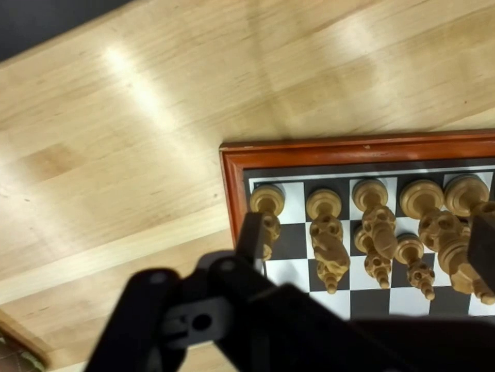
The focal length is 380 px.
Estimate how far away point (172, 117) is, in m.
0.320
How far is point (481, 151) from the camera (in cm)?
31.4
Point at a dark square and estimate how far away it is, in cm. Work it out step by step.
Position in the image: (370, 300)
Edge pixels: (350, 304), (389, 303)
Span in pixels = √((389 − 350)² + (304 − 303)²) = 39 px
True span ≈ 3.8 cm
Depth = focal length × true span ÷ span in pixels = 380 × 3.8 ÷ 39 = 37.0 cm
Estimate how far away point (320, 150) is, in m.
0.316
